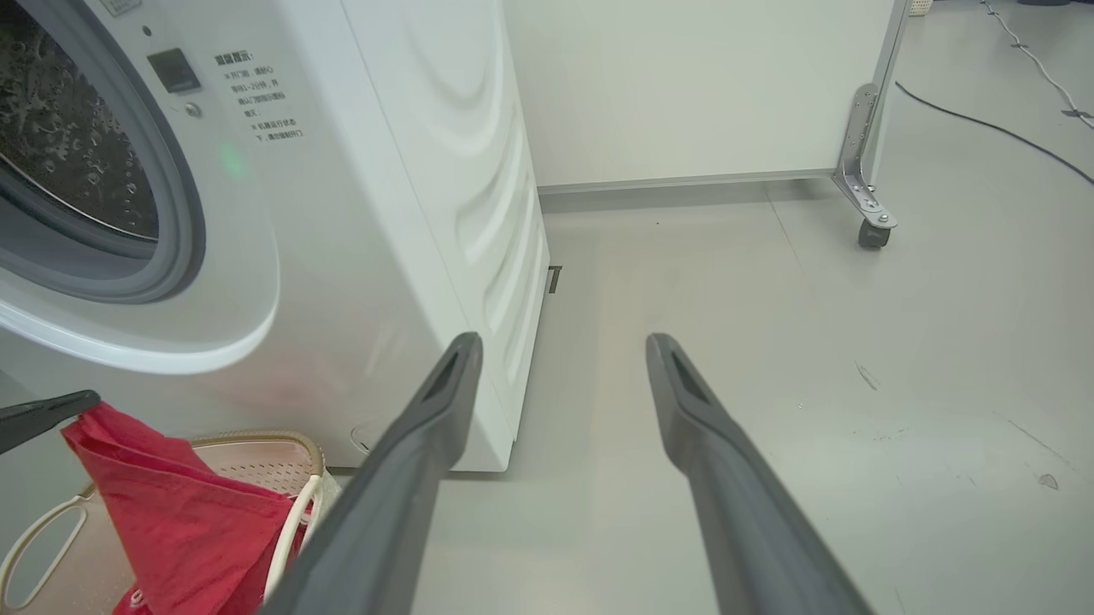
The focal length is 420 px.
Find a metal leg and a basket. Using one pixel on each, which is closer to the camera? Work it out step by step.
Metal leg: pixel (849, 178), depth: about 78.2 cm
Basket: pixel (271, 459), depth: about 46.5 cm
Compare the depths: 46.5 < 78.2
Closer to the camera: basket
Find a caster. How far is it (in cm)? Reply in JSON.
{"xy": [872, 236], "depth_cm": 69.7}
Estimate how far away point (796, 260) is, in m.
0.73
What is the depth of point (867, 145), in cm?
74.9
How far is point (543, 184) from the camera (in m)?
0.90
